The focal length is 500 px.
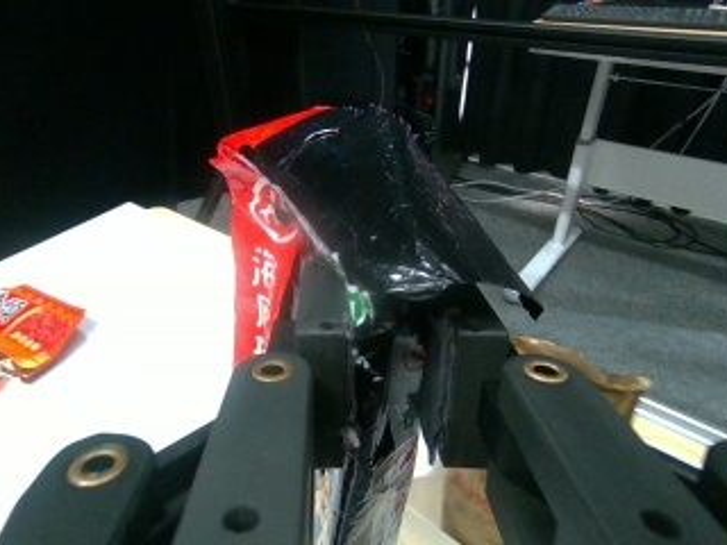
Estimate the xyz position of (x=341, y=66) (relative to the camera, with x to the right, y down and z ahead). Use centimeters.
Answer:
(-6.5, -60.6, 145.1)

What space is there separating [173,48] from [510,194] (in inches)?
54.96

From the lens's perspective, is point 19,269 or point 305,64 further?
point 305,64

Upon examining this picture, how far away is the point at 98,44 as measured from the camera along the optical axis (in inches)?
49.32

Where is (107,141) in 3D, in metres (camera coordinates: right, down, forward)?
(-0.735, -0.376, 1.368)

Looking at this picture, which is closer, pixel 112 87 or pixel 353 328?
pixel 353 328

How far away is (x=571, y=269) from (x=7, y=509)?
1652 millimetres

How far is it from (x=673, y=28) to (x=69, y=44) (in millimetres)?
1381

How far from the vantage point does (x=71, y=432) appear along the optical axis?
40.6 cm

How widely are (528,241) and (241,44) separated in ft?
3.869

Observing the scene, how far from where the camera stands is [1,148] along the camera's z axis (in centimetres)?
112.2

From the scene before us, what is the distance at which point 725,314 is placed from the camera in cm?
151.0

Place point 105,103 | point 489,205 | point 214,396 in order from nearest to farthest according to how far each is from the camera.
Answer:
1. point 214,396
2. point 105,103
3. point 489,205

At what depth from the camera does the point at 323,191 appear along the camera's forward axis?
4.16 inches

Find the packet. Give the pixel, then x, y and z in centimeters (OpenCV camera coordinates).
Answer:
(362,228), at (0.0, -0.8, 9.3)

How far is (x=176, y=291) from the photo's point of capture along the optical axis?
56.3 cm

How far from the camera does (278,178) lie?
0.117 m

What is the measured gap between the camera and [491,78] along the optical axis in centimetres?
210.0
